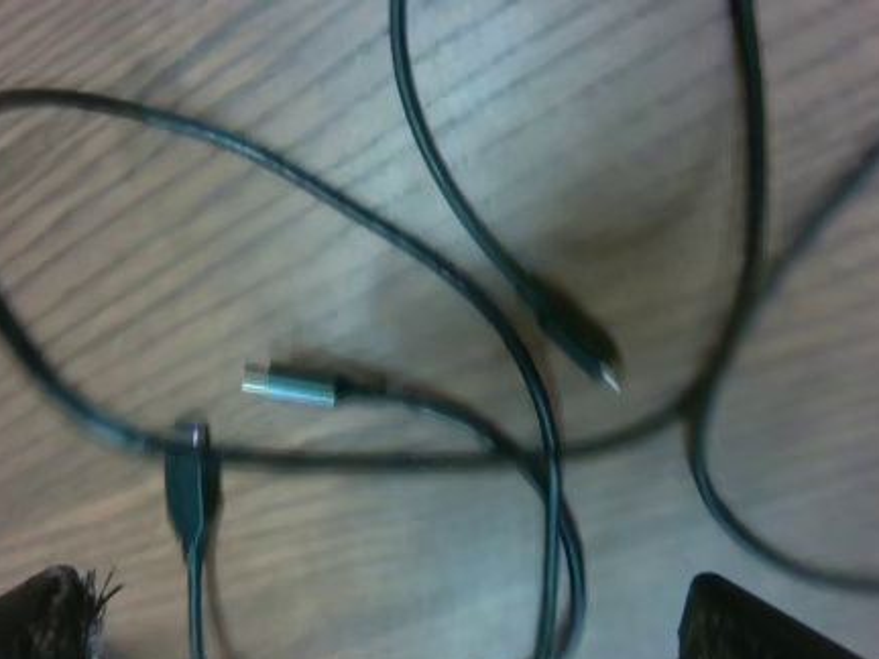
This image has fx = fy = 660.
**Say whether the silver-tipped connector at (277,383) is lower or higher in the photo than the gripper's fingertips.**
higher

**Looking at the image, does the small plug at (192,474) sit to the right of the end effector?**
no

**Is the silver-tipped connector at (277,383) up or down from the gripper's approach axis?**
down

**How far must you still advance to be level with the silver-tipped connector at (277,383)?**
12.1 centimetres

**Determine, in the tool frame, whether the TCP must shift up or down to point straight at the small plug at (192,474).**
down

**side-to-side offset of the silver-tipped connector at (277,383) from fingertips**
left: 3.9 centimetres

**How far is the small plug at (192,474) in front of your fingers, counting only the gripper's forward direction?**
12.0 centimetres

